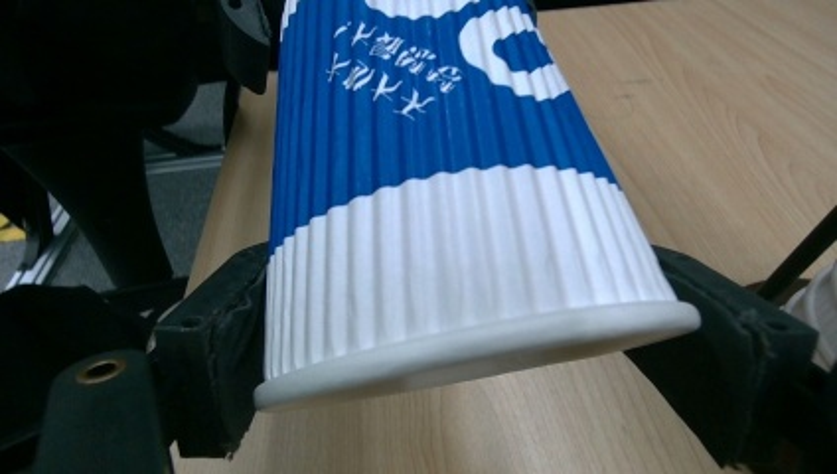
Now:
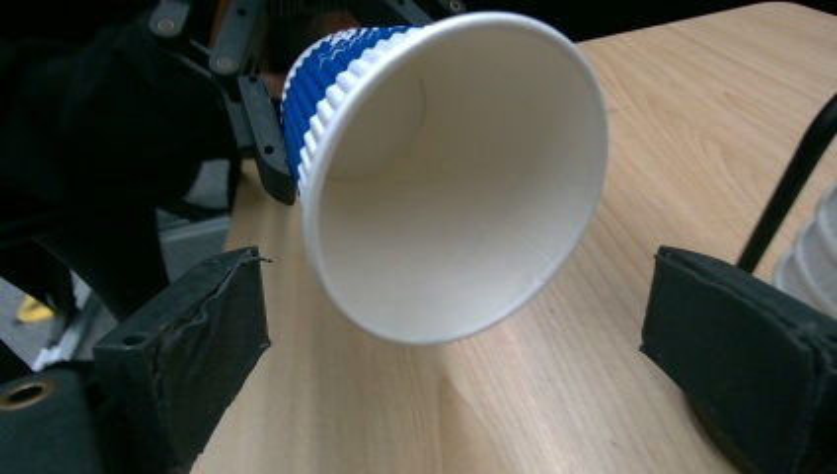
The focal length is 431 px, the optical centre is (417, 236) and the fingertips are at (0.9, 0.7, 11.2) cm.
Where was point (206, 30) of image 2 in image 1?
out of view
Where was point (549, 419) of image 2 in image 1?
[559, 398]
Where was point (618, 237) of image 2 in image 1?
[643, 215]
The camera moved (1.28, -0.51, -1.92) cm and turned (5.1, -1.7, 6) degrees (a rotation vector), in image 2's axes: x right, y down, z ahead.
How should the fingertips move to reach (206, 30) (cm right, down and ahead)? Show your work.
Match in image 1: out of view, so can't triangulate
Depth: about 15.5 cm
Right of the camera = (x - centre x) * depth / focal length = (206 - 417) * 15.5 / 431 = -7.6 cm
Down from the camera = (y - centre y) * depth / focal length = (30 - 236) * 15.5 / 431 = -7.4 cm
From the fingertips = (right, down, depth) - fingertips = (-7.6, -7.4, 15.5) - (0.9, 0.7, 11.2) = (-8.5, -8.1, 4.3) cm
If I closed now, would that point be between the fingertips? no
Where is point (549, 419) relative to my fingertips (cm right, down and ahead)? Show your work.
Match in image 1: (559, 398)
Lens distortion: small
Corrected for the turn = (559, 398) rotated by (-5.1, 1.7, -6) degrees = (598, 428)
Disparity in x = 598 - 549 = 49 px
Pixels from centre = 598 - 417 = 181 px
Depth = (focal length * move right - pixels from centre * move ahead) / disparity = (431 * 1.28 - 181 * (-1.92)) / 49 = (551.68 - (-347.52)) / 49 = 899.2 / 49 = 18.4 cm
Right of the camera = (x - centre x) * depth / focal length = (549 - 417) * 18.4 / 431 = 5.6 cm
Down from the camera = (y - centre y) * depth / focal length = (419 - 236) * 18.4 / 431 = 7.8 cm
From the fingertips = (right, down, depth) - fingertips = (5.6, 7.8, 18.4) - (0.9, 0.7, 11.2) = (4.7, 7.1, 7.2) cm
If I closed now, would that point be between the fingertips? no
